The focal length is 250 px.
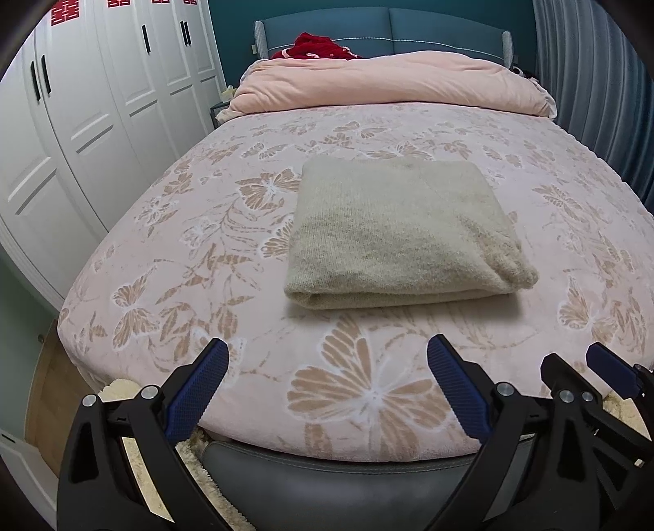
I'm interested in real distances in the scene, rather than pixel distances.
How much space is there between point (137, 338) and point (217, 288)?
12.7 centimetres

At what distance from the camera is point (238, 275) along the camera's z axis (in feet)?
0.95

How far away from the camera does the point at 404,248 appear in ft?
0.70

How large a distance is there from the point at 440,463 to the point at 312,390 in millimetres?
144

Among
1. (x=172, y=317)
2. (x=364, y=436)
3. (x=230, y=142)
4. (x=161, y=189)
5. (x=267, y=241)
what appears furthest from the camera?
(x=230, y=142)

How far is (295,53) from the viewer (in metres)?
1.01

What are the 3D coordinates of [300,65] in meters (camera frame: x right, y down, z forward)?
(-0.132, -1.010, 0.969)

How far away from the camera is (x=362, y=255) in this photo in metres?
0.22

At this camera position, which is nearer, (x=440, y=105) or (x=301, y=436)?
(x=301, y=436)

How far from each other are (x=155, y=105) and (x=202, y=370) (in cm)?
168.0

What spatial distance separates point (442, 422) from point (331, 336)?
0.430ft

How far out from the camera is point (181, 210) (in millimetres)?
418

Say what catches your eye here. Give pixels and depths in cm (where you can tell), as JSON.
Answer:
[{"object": "white panelled wardrobe doors", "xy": [94, 123]}, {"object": "beige knitted garment", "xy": [397, 229], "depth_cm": 21.8}]

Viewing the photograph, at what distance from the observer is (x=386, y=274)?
8.28 inches

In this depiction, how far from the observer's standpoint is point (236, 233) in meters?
0.35

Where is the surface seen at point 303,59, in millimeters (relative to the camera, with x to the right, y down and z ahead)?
(-125, -1106, 1013)

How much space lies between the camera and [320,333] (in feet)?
0.76

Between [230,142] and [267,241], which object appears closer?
[267,241]
